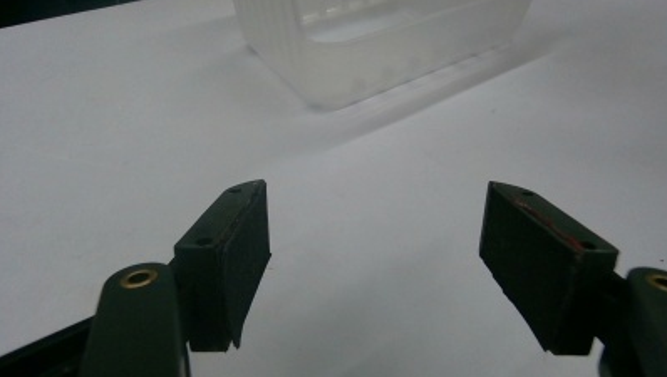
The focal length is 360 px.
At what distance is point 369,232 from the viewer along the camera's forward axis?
0.18 m

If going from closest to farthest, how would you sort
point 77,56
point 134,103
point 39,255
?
point 39,255
point 134,103
point 77,56

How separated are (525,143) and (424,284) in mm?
126

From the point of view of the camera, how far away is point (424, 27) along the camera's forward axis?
23.8 centimetres

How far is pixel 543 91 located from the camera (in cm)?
26.5

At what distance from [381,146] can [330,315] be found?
110 millimetres

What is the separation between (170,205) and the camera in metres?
0.19

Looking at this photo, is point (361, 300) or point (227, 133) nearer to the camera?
point (361, 300)

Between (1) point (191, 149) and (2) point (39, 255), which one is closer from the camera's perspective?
(2) point (39, 255)

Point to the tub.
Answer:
(379,27)

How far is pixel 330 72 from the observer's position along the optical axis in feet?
0.73

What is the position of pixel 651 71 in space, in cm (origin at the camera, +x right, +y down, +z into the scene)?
(25.8, -9.5, 28.8)

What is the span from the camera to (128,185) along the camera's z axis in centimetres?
20.0

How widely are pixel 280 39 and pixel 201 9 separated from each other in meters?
0.17

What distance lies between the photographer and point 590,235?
71 mm

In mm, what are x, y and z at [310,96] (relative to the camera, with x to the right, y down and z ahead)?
(-15, -60, 238)

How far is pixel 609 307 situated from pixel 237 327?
2.84 inches

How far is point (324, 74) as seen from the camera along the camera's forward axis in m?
0.22
